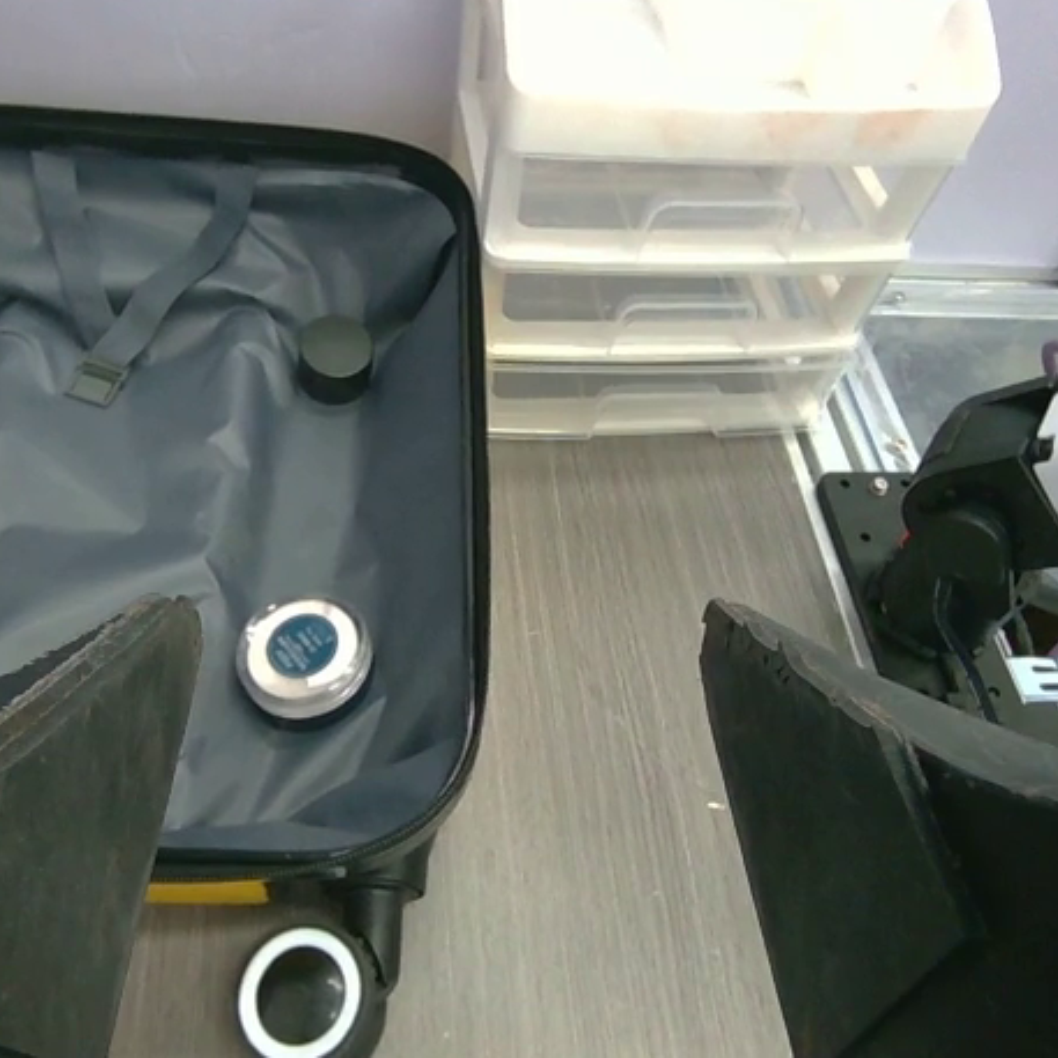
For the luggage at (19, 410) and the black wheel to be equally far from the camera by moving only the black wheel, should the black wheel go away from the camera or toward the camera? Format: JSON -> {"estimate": "away from the camera"}
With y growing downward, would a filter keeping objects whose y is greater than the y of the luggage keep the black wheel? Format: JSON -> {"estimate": "yes"}
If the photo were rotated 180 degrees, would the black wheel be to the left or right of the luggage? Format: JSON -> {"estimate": "left"}
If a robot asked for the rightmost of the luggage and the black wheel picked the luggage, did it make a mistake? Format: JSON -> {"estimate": "yes"}
